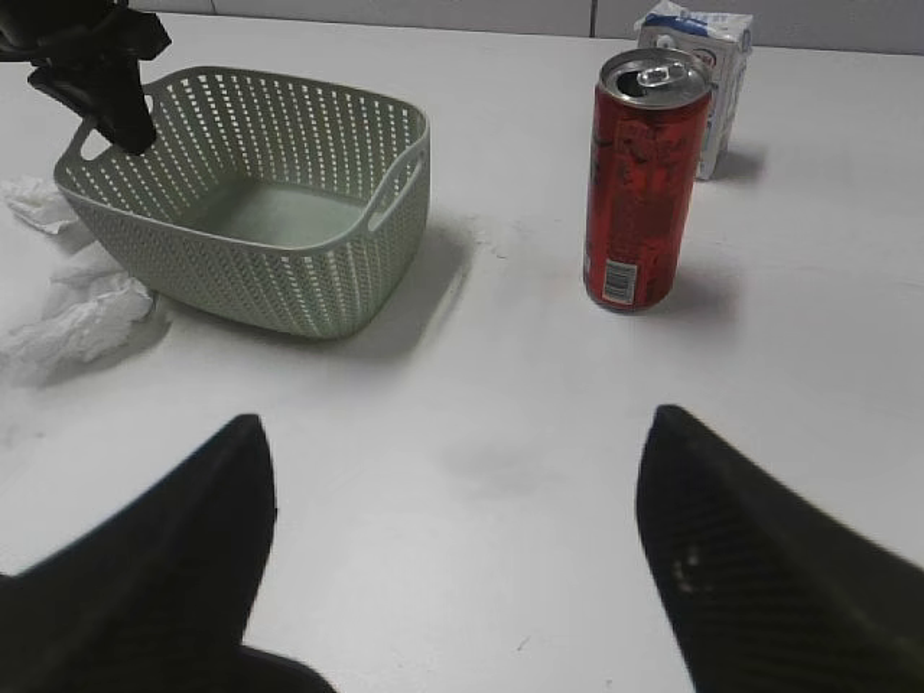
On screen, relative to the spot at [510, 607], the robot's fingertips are higher.
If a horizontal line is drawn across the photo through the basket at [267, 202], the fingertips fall below it.
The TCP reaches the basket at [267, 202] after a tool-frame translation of 13.2 cm to the left, 6.4 cm down and 41.4 cm forward.
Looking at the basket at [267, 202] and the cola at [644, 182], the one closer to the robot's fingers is the cola.
